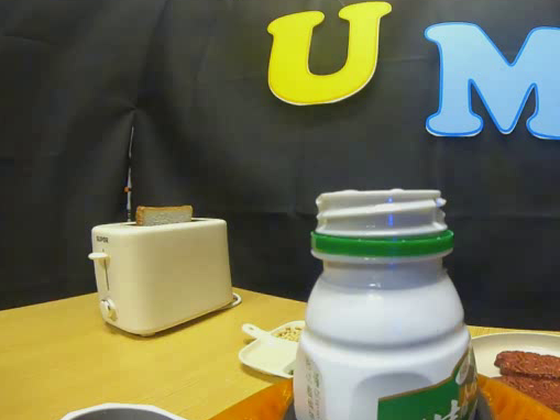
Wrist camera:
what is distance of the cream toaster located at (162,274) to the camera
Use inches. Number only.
19.4
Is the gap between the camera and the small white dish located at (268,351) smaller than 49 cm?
yes
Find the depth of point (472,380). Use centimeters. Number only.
8.2
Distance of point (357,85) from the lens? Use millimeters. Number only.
734
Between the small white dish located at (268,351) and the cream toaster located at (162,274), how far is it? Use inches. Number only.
8.3
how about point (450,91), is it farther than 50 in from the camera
no
